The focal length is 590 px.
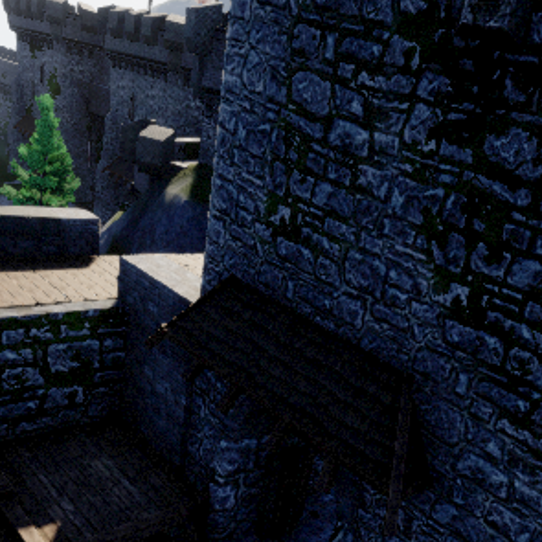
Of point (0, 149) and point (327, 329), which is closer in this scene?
point (327, 329)

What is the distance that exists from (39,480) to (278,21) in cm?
945

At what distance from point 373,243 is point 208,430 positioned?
5858 millimetres

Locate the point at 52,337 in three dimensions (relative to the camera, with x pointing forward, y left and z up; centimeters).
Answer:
(1310, 439, -150)

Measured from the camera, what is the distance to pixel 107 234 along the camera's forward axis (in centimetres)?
3251

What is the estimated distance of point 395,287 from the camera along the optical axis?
8058mm

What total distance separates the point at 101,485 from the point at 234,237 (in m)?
5.74

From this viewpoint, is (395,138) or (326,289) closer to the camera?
(395,138)

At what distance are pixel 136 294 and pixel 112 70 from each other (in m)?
45.2

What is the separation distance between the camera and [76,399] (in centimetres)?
1384

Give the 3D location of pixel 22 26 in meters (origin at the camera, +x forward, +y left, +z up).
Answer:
(66.51, 22.69, 22.32)

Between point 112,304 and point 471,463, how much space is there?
30.4 feet

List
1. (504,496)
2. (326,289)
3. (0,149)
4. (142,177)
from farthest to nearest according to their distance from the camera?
1. (0,149)
2. (142,177)
3. (326,289)
4. (504,496)

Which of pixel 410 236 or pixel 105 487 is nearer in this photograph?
pixel 410 236

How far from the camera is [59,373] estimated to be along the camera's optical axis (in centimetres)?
1343

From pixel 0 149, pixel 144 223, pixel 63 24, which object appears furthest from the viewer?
pixel 0 149

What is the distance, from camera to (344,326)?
29.1 ft

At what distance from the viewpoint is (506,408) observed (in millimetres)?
6730

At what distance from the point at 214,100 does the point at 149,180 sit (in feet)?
17.6

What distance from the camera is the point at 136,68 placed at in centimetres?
5173

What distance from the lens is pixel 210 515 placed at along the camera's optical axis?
11761 millimetres

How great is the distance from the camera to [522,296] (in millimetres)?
6556

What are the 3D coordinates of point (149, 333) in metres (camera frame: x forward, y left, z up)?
(13.31, 2.52, -1.46)
